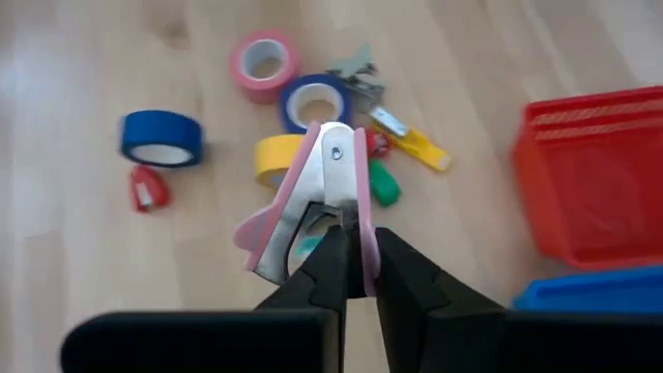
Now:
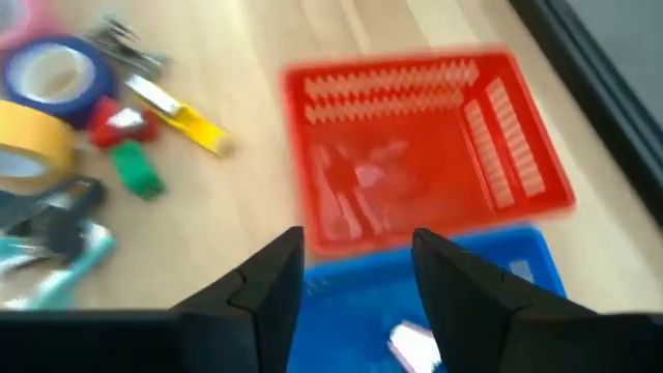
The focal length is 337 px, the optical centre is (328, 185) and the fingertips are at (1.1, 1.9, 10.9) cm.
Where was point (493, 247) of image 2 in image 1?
out of view
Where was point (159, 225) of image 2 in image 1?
[397, 227]
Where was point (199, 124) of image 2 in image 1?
[424, 145]
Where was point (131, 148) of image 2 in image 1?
[379, 167]
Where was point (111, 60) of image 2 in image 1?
[347, 91]
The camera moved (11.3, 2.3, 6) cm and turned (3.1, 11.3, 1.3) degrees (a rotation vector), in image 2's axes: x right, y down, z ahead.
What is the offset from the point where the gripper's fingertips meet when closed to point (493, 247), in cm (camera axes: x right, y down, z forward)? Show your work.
Match in image 1: out of view, so can't triangulate
Depth by eye ≈ 18.9 cm
Right of the camera = (x − centre x) × depth / focal length = (493 − 328) × 18.9 / 337 = 9.3 cm
Down from the camera = (y − centre y) × depth / focal length = (247 − 185) × 18.9 / 337 = 3.5 cm
From the fingertips = (right, down, depth) − fingertips = (9.3, 3.5, 18.9) − (1.1, 1.9, 10.9) = (8.2, 1.6, 8.0) cm
Between the fingers? no
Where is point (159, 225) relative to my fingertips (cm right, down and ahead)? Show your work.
Match in image 1: (397, 227)
Lens distortion: small
Corrected for the turn = (397, 227) rotated by (-3.1, -11.3, -1.3) degrees = (331, 244)
Disparity in x = 331 − 159 = 172 px
Pixels from centre = 331 − 328 = 3 px
Depth = (focal length × move right − pixels from centre × move ahead) / disparity = (337 × 11.3 − 3 × 6) / 172 = (3808.1 − 18) / 172 = 3790.1 / 172 = 22.0 cm
Right of the camera ≈ -11.2 cm
Down from the camera ≈ 2.6 cm
From the fingertips = (right, down, depth) − fingertips = (-11.2, 2.6, 22.0) − (1.1, 1.9, 10.9) = (-12.3, 0.7, 11.1) cm
Between the fingers? no
